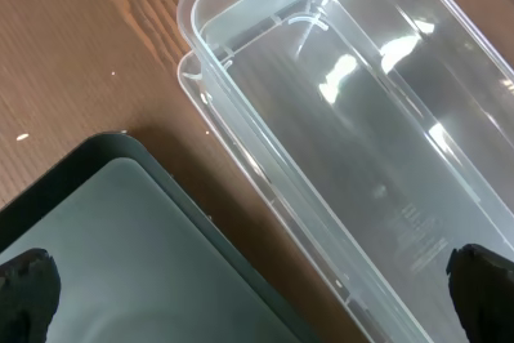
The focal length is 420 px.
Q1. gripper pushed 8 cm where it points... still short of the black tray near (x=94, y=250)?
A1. yes

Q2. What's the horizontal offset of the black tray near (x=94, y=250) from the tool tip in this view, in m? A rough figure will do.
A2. 0.10 left

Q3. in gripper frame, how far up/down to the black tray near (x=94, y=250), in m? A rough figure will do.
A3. 0.12 down

